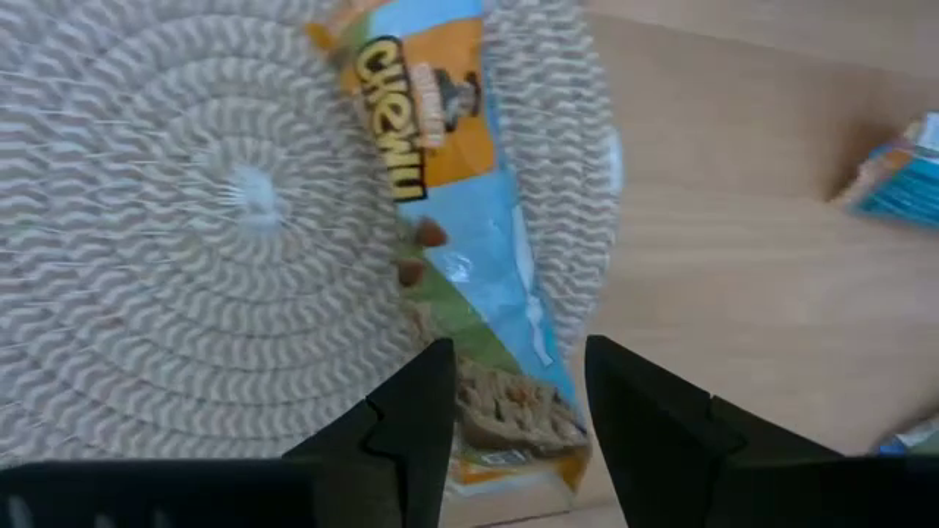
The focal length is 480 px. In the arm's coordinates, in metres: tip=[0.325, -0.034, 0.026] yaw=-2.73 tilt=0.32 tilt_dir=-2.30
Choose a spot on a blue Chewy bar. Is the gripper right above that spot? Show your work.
Blue Chewy bar: pixel (461, 248)
Where the gripper would land: (512, 346)
Offset right in the image ≈ -0.011 m
Offset up in the image ≈ 0.023 m
Image right, in the arm's axes = (cos(yaw), sin(yaw)) = (cos(-2.73), sin(-2.73)) = (-0.916, -0.400)
Image up, in the arm's axes = (-sin(yaw), cos(yaw)) = (0.400, -0.916)
Move = offset right × image right + offset up × image up = -0.011 × (-0.916, -0.400) + 0.023 × (0.400, -0.916) = (0.019, -0.017) m
Target = tip + move = (0.325, -0.034) + (0.019, -0.017) = (0.344, -0.051) m
Length of the move = √(0.019² + (-0.017)²) = 0.025 m
Lined up (within 0.02 m)? 0.025 ≥ 0.02, so no
